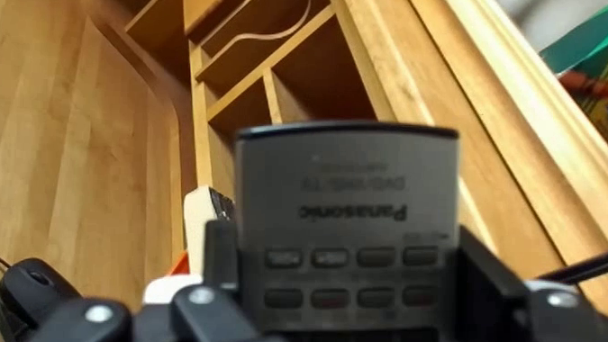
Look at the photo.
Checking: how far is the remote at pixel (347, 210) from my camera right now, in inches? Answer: Roughly 5.7 in from the viewpoint.
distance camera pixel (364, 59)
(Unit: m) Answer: Pixel (364, 59) sits about 0.441 m away.
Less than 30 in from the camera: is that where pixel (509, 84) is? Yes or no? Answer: yes
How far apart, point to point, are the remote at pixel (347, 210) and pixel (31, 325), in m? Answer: About 0.442 m apart.
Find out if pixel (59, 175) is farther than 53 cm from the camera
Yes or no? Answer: yes
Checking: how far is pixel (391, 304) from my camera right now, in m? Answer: I'd say 0.147 m.
